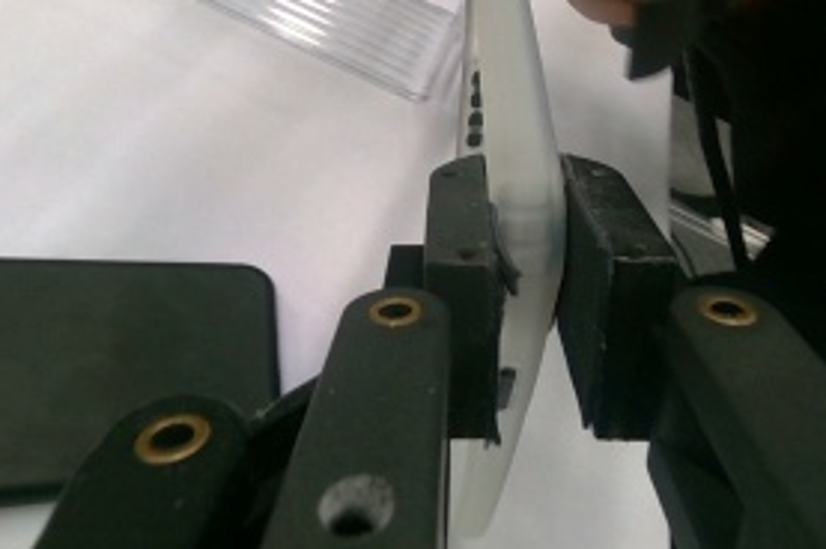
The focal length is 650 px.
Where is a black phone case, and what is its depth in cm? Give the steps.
Location: (13, 350)
Endpoints: (50, 261), (50, 496)
Span in the image = 496 − 261 = 235 px
Real span ≈ 7.5 cm
Depth = focal length × real span ÷ span in the image = 650 × 7.5 ÷ 235 = 20.7 cm
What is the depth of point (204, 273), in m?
0.233
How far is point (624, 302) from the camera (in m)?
0.074
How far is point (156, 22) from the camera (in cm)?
31.3
